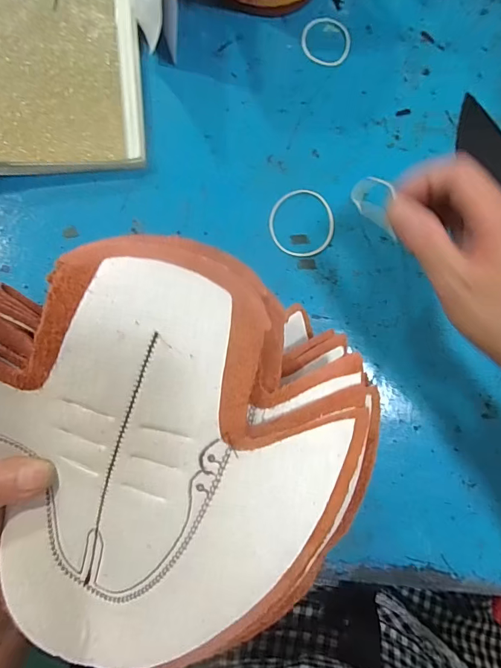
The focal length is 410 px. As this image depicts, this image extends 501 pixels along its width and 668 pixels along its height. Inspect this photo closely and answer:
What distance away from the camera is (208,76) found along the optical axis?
13.08 inches

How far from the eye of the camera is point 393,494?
30.4 centimetres

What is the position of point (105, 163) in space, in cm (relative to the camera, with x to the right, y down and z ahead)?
(-10.7, -12.6, 30.4)

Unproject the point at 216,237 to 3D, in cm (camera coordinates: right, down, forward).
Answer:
(-2.7, -7.5, 31.9)

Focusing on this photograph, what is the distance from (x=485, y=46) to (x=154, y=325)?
39.3cm

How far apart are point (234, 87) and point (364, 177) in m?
0.13

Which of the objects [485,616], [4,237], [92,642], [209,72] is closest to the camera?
[92,642]

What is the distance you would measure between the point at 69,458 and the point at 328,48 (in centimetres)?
36.5

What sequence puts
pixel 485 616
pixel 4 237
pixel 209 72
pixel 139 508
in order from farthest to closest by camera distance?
pixel 485 616
pixel 209 72
pixel 4 237
pixel 139 508

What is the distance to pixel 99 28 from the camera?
1.043 ft

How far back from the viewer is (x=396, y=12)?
35.3 centimetres

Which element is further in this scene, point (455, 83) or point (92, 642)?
point (455, 83)

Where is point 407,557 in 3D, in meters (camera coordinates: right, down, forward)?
(0.115, 0.163, 0.299)

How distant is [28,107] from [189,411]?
27.3 cm

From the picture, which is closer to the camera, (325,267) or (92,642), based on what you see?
(92,642)

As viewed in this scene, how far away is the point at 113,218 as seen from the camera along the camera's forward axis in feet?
1.02

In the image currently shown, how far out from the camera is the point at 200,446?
165mm

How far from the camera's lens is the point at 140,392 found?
164 mm

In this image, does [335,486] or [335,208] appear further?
[335,208]

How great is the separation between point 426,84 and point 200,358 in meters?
0.33

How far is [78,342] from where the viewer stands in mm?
161

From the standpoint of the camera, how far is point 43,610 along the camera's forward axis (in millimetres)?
193

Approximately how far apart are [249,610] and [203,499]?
49 millimetres
